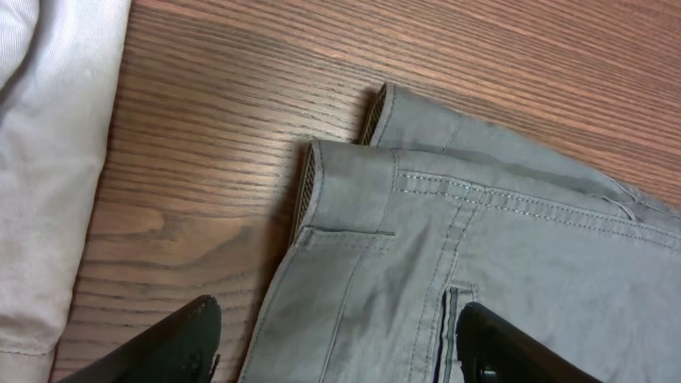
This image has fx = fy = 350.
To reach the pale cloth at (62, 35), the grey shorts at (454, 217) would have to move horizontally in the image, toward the left.
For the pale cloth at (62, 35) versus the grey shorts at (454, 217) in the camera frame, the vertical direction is up.
